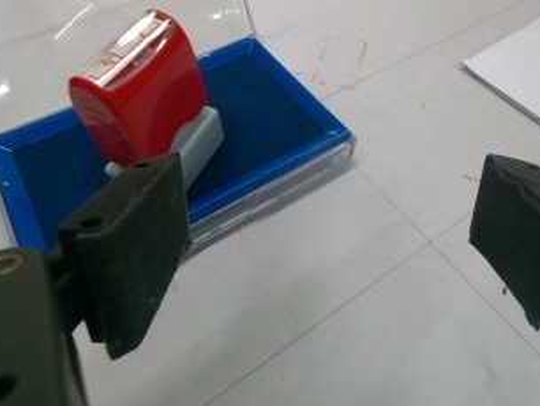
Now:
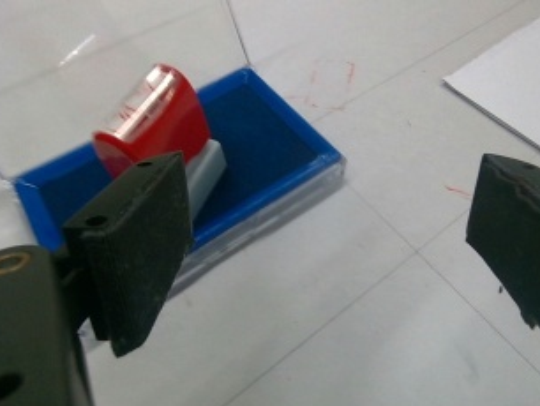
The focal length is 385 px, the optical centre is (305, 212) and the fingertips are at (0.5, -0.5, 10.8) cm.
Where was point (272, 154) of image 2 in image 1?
[275, 129]
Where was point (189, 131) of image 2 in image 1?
[184, 93]
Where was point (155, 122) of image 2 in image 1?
[143, 72]
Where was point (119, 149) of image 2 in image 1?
[100, 100]
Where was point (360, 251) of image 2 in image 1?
[367, 239]
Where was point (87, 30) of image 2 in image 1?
out of view
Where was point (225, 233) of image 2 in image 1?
[218, 212]
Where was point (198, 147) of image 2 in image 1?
[193, 114]
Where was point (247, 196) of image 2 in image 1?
[245, 173]
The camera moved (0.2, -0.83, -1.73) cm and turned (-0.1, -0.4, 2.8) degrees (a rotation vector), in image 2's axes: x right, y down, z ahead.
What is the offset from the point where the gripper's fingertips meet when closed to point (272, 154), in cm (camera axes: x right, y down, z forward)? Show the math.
Match in image 1: (275, 129)
Lens distortion: small
Without the rotation = (275, 129) rotated by (0.1, 0.4, -2.8) degrees = (274, 130)
Parallax in y = 130 - 154 = -24 px
Pixels from centre = 130 - 212 = -82 px
Depth = (focal length * move down - pixels from centre * move ahead) / parallax = (385 * (-0.83) - (-82) * (-1.73)) / (-24) = (-319.55 - 141.86) / (-24) = -461.41 / (-24) = 19.2 cm
Right of the camera = (x - centre x) * depth / focal length = (272 - 305) * 19.2 / 385 = -1.6 cm
Down from the camera = (y - centre y) * depth / focal length = (154 - 212) * 19.2 / 385 = -2.9 cm
Offset = (right, down, depth) - fingertips = (-1.6, -2.9, 19.2) - (0.5, -0.5, 10.8) = (-2.1, -2.4, 8.4) cm
Between the fingers? no
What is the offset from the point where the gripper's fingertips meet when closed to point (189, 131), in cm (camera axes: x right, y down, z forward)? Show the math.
Match in image 1: (184, 93)
Lens distortion: small
Without the rotation = (184, 93) rotated by (0.1, 0.4, -2.8) degrees = (181, 99)
Parallax in y = 99 - 131 = -32 px
Pixels from centre = 99 - 212 = -113 px
Depth = (focal length * move down - pixels from centre * move ahead) / parallax = (385 * (-0.83) - (-113) * (-1.73)) / (-32) = (-319.55 - 195.49) / (-32) = -515.04 / (-32) = 16.1 cm
Right of the camera = (x - centre x) * depth / focal length = (189 - 305) * 16.1 / 385 = -4.9 cm
Down from the camera = (y - centre y) * depth / focal length = (131 - 212) * 16.1 / 385 = -3.4 cm
Offset = (right, down, depth) - fingertips = (-4.9, -3.4, 16.1) - (0.5, -0.5, 10.8) = (-5.4, -2.9, 5.3) cm
Between the fingers? no
